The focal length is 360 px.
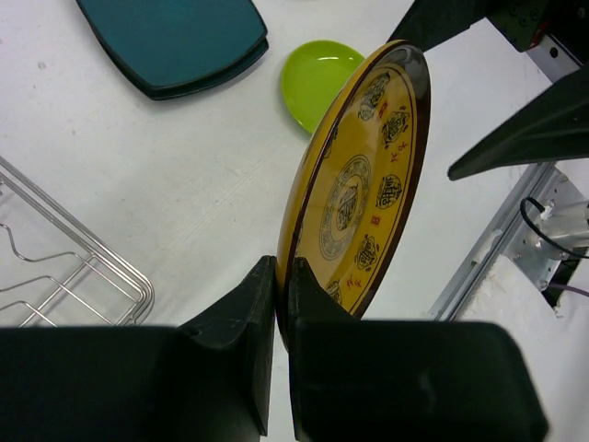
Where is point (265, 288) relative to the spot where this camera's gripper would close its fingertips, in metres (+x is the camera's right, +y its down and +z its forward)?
(-0.004, 0.003, -0.041)

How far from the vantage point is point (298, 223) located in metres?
0.120

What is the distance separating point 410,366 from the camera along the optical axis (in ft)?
0.104

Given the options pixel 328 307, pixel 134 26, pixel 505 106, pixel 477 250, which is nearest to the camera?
pixel 328 307

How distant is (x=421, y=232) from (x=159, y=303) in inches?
13.63

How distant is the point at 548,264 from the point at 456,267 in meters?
0.162

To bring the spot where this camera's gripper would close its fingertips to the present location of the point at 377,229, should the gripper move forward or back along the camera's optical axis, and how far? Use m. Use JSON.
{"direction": "forward", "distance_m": 0.073}

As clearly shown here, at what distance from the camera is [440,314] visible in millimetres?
483

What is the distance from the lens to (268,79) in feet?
1.541

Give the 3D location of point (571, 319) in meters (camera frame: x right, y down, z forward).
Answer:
(0.421, 0.143, 0.546)

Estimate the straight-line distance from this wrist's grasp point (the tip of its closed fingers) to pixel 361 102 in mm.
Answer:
78

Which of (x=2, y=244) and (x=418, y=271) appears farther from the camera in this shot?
(x=418, y=271)

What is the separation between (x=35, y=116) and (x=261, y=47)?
26.7 centimetres

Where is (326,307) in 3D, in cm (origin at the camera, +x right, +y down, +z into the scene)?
(0.7, 2.1, 9.2)

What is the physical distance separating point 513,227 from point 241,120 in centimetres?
43.2

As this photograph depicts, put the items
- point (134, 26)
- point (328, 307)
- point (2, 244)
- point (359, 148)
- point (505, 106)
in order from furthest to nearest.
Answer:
point (505, 106), point (134, 26), point (2, 244), point (359, 148), point (328, 307)

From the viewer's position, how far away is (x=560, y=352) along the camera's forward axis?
52.7 centimetres

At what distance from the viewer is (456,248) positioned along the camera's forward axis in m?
0.511

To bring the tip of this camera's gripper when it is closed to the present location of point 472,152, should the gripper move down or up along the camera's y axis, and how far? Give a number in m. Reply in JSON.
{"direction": "up", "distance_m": 0.054}

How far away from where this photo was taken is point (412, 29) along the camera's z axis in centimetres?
21.1

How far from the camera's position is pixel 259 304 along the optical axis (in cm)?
9.5

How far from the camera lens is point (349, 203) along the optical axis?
0.190 m

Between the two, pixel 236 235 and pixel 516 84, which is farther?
pixel 516 84

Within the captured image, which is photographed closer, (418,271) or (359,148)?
(359,148)

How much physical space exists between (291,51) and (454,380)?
52.2cm

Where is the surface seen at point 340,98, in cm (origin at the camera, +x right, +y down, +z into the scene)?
(1.4, -4.3, 12.1)

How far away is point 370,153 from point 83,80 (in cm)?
37.0
